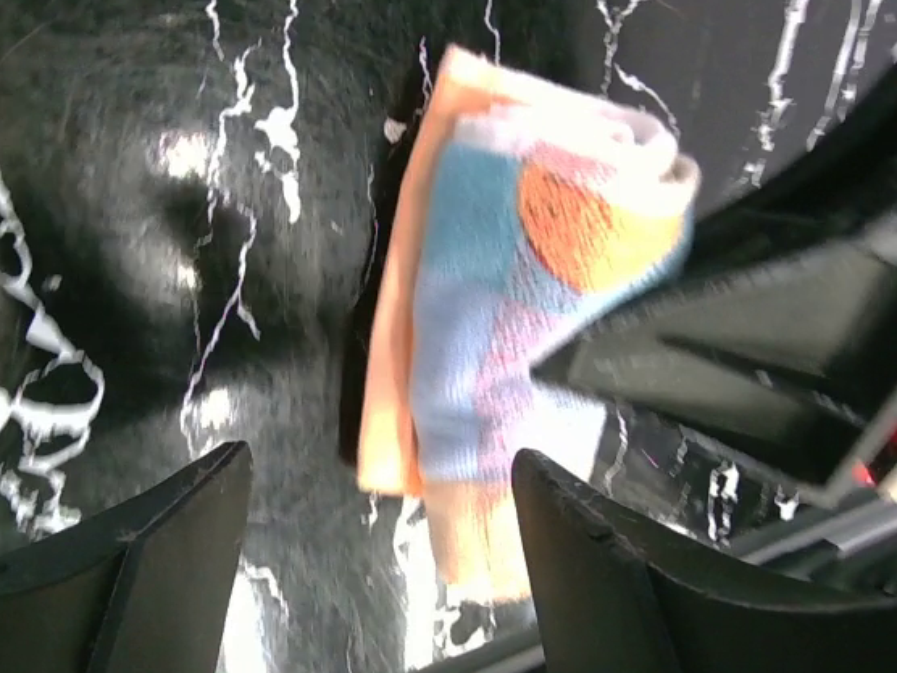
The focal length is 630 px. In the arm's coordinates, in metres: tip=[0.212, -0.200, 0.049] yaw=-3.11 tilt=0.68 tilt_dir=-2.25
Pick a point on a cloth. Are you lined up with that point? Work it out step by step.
Cloth: pixel (546, 199)
Spot straight below the gripper: (316, 403)
Error right in the image ≈ 0.033 m
Error up in the image ≈ 0.061 m
Image right, in the arm's axes = (cos(yaw), sin(yaw)) = (cos(-3.11), sin(-3.11)) = (-1.000, -0.032)
Image up, in the arm's axes = (-sin(yaw), cos(yaw)) = (0.032, -1.000)
Move = error right · image right + error up · image up = 0.033 · (-1.000, -0.032) + 0.061 · (0.032, -1.000) = (-0.031, -0.062) m
Target = tip + move = (0.212, -0.200) + (-0.031, -0.062) = (0.181, -0.262) m
Length of the move = √((-0.031)² + (-0.062)²) = 0.069 m
Lined up (within 0.02 m)? 0.069 ≥ 0.02, so no
